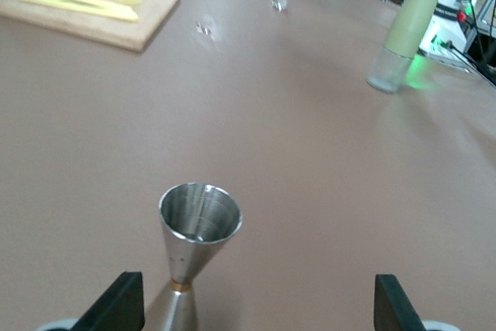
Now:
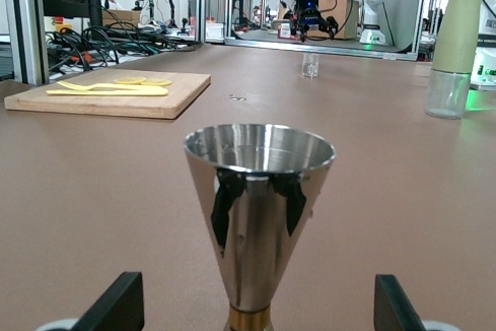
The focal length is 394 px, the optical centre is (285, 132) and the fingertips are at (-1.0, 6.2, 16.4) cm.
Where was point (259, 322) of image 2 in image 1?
[185, 288]
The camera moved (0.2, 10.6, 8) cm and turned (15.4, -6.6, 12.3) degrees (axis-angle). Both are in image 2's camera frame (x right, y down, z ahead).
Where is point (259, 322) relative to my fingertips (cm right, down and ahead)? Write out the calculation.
Same point in image 1: (185, 288)
Lens distortion: small
Without the rotation = (185, 288) rotated by (-15.4, 6.6, -12.3) degrees = (272, 440)
Shift in y = 440 - 322 = 118 px
Pixels from centre = 440 - 132 = 308 px
Depth = (focal length * move down - pixels from centre * move ahead) / shift = (394 * 10.6 - 308 * 8) / 118 = (4176.4 - 2464) / 118 = 1712.4 / 118 = 14.5 cm
Right of the camera = (x - centre x) * depth / focal length = (259 - 285) * 14.5 / 394 = -1.0 cm
Down from the camera = (y - centre y) * depth / focal length = (322 - 132) * 14.5 / 394 = 7.0 cm
Offset = (right, down, depth) - fingertips = (-1.0, 7.0, 14.5) - (-1.0, 6.2, 16.4) = (0.0, 0.8, -1.9) cm
Would the fingertips close on that exact spot? yes
